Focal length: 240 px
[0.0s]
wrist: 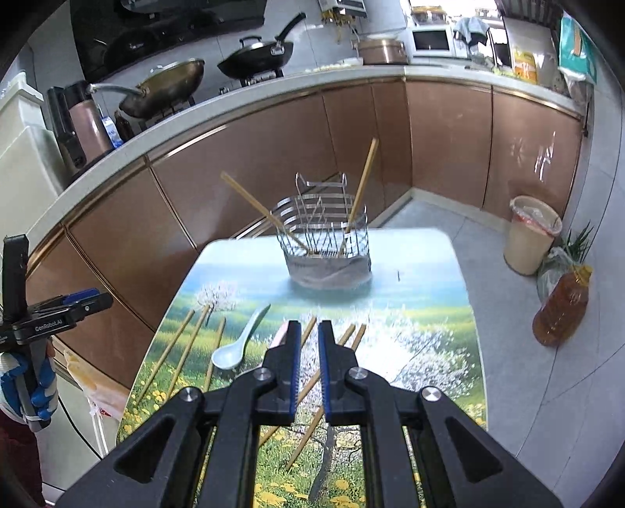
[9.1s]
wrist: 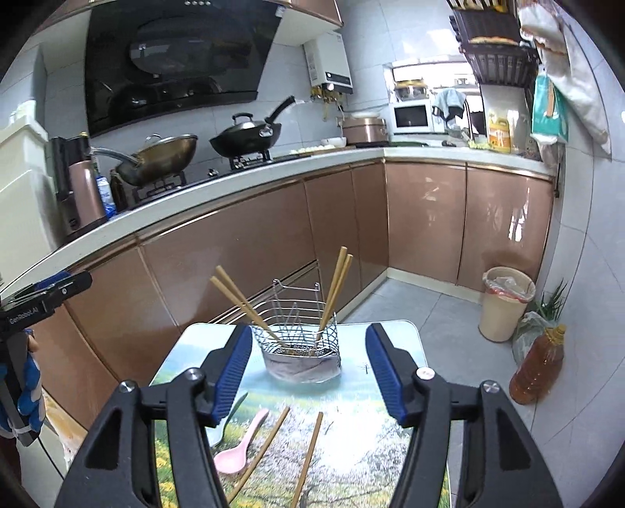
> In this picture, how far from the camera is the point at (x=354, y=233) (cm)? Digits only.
109.3
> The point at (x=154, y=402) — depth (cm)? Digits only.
6.2
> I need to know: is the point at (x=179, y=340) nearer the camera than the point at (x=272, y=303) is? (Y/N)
Y
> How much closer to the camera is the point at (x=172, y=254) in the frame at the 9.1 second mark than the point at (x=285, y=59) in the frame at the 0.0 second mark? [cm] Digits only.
14.6
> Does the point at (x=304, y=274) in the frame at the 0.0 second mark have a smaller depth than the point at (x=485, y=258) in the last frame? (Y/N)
Y
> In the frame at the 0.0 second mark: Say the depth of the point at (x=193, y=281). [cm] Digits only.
51.8
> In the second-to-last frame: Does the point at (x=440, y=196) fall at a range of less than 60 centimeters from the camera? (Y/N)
N
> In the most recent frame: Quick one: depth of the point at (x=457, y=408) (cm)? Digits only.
6.1
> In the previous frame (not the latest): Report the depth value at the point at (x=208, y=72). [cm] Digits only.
78.5
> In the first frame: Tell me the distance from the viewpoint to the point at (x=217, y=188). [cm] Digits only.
57.5
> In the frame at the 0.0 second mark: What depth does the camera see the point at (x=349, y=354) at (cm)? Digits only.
9.0
